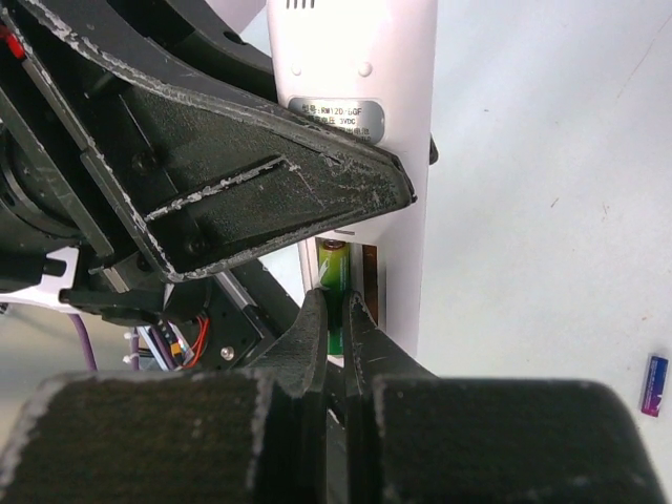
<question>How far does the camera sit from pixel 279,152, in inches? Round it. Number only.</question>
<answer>4</answer>
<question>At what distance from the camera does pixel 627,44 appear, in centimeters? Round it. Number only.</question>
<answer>37</answer>
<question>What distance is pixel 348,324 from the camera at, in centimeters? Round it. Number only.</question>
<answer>11</answer>
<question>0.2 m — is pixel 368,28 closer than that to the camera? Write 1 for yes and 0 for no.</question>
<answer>1</answer>
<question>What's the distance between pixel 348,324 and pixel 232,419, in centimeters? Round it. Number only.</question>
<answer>8</answer>
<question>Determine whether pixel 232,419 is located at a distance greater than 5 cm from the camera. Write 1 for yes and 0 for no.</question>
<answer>0</answer>
